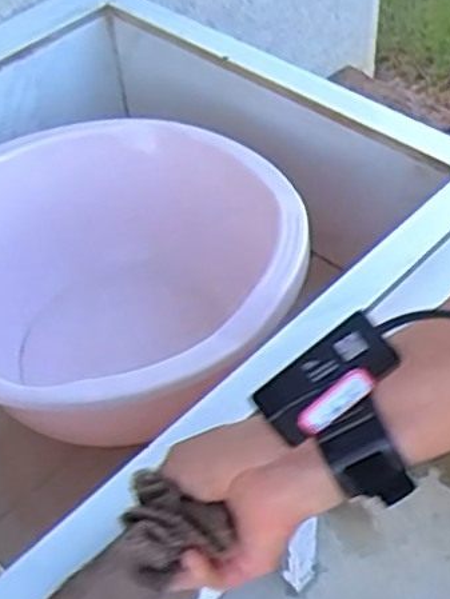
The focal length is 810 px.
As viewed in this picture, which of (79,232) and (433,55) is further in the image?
(433,55)

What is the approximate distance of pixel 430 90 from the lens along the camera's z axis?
2600mm

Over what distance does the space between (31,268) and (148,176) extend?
155 millimetres

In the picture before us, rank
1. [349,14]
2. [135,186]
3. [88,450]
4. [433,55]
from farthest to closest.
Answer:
1. [433,55]
2. [349,14]
3. [135,186]
4. [88,450]

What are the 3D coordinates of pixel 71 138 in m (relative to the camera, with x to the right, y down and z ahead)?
(-0.151, -0.158, 0.830)

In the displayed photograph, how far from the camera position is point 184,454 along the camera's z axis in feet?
1.472

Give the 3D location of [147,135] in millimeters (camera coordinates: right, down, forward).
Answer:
(-76, -162, 830)

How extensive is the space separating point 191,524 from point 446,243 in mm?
340

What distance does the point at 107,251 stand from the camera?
0.882 m

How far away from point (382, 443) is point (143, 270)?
537 millimetres

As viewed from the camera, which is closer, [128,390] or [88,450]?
[128,390]

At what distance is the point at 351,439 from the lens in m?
0.398

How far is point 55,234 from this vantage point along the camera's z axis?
86.2 cm

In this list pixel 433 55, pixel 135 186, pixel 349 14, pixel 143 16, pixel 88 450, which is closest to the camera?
pixel 88 450

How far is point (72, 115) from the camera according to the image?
0.965 m

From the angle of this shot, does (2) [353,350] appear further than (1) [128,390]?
No

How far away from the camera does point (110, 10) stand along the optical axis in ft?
3.054

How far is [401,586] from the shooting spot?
48.37 inches

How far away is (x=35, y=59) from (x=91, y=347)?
1.020 ft

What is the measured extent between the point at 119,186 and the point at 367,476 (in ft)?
1.743

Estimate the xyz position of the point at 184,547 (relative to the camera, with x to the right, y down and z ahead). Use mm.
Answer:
(-21, 133, 427)

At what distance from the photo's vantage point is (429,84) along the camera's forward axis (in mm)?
2613

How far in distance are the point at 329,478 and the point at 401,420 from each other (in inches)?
1.83
